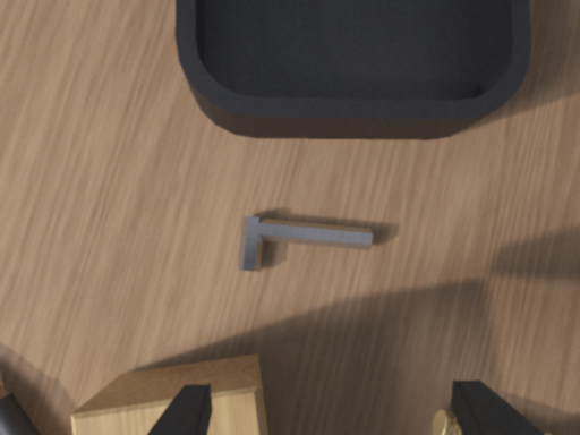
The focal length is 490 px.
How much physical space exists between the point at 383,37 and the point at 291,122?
61 millimetres

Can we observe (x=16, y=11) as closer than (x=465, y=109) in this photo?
No

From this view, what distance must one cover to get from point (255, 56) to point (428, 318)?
12.6cm

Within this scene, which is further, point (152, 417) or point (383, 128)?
point (383, 128)

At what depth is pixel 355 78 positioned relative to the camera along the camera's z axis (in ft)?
0.655

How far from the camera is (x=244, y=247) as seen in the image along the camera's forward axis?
0.614 ft

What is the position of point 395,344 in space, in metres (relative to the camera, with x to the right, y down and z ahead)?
(0.042, 0.050, 0.194)

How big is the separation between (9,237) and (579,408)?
23.3 centimetres

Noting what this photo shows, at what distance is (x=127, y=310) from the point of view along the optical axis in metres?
0.189

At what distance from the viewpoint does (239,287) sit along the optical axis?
192mm

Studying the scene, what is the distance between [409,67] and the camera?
201mm

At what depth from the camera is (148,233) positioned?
0.630 feet

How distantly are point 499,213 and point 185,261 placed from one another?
0.128m

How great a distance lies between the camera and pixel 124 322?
0.189m

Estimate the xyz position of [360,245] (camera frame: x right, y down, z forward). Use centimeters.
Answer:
(2.7, 1.1, 19.0)

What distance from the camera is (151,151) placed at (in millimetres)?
195
